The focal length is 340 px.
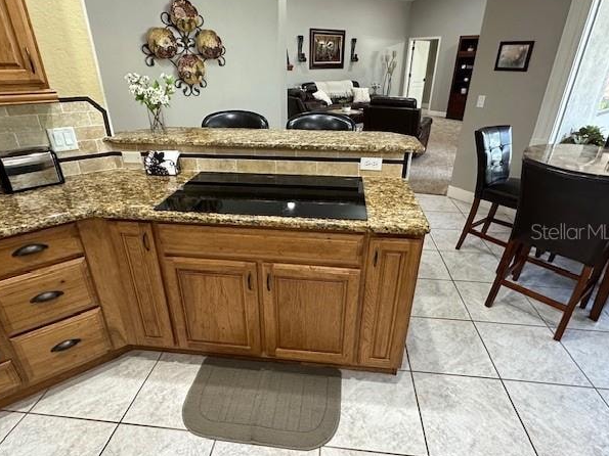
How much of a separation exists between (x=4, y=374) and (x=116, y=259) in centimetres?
68

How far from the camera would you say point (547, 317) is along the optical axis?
2.18 m

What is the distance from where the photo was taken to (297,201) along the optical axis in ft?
5.04

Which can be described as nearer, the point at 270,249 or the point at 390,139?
the point at 270,249

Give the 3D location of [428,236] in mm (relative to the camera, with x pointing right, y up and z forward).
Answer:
(1166, -83, 3231)

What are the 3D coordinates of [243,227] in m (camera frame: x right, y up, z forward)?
(-0.25, 0.00, 1.39)

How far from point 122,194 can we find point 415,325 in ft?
5.86

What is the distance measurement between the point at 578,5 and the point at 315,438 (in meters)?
3.60

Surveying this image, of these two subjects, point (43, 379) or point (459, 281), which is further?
point (459, 281)

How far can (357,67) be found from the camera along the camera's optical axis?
32.0 ft

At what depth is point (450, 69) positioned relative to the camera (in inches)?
382

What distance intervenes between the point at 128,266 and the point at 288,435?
1040 millimetres

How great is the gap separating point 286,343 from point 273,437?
1.31 ft

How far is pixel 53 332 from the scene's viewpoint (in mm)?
1531

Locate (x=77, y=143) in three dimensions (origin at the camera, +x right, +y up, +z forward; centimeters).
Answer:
(-122, 45, 181)

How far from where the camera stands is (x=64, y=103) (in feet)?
5.64

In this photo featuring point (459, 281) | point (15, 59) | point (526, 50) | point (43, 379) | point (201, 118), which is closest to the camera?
point (15, 59)

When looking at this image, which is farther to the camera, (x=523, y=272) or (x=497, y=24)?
(x=497, y=24)

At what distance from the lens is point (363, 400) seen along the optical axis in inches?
64.1

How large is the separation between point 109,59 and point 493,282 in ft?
12.6

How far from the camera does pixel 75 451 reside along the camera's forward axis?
139cm

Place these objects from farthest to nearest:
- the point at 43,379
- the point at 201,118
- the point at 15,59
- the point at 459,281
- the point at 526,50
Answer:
the point at 201,118
the point at 526,50
the point at 459,281
the point at 43,379
the point at 15,59

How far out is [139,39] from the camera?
3345 mm
